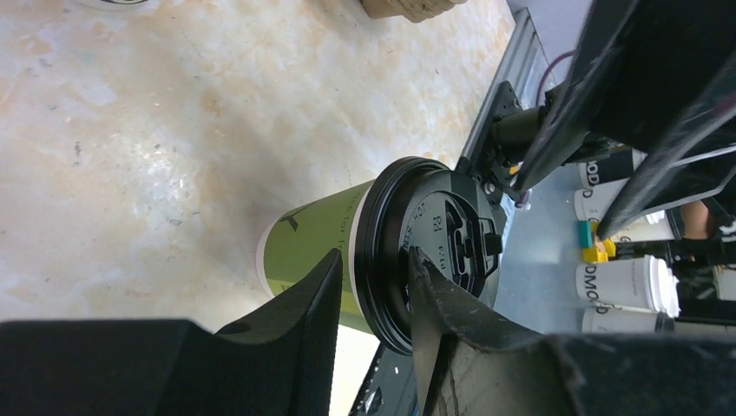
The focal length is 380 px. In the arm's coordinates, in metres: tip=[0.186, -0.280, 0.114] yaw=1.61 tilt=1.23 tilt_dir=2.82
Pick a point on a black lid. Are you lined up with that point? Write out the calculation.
Black lid: at (428, 211)
Where the gripper would land, going straight down: (374, 256)
Offset right in the image ~ 0.022 m
Offset up in the image ~ 0.019 m
Image right, in the arm's axes = (cos(yaw), sin(yaw)) = (cos(1.61), sin(1.61)) = (-0.039, 0.999)
Image up, in the arm's axes = (-sin(yaw), cos(yaw)) = (-0.999, -0.039)
Move = offset right * image right + offset up * image up = 0.022 * (-0.039, 0.999) + 0.019 * (-0.999, -0.039) = (-0.020, 0.021) m
Goal = tip + move = (0.186, -0.280) + (-0.020, 0.021) = (0.166, -0.259) m
Length of the move = sqrt((-0.020)**2 + 0.021**2) = 0.029 m
Lined up (within 0.02 m)? 0.029 >= 0.02, so no
